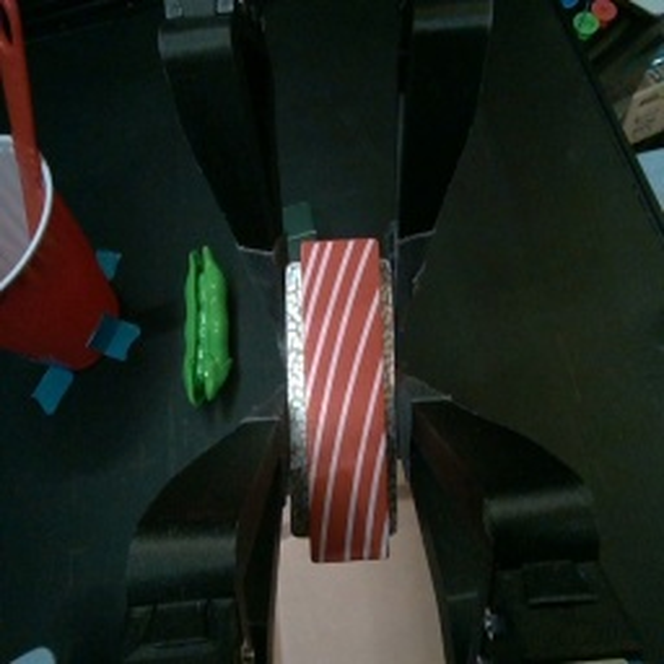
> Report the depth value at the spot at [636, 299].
0.285 metres.
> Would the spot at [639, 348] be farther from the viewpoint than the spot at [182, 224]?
No.
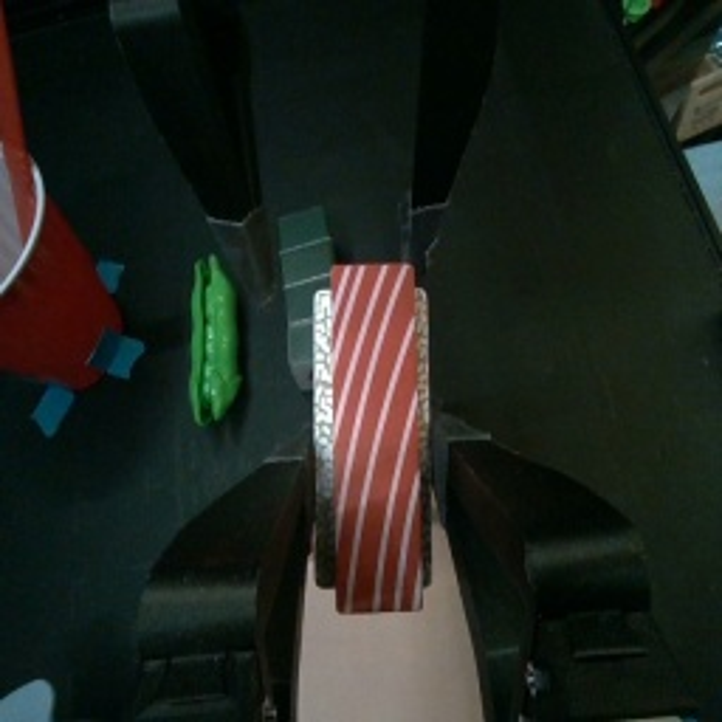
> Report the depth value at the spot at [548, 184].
0.320 metres.
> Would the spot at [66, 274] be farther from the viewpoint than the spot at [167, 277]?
No.
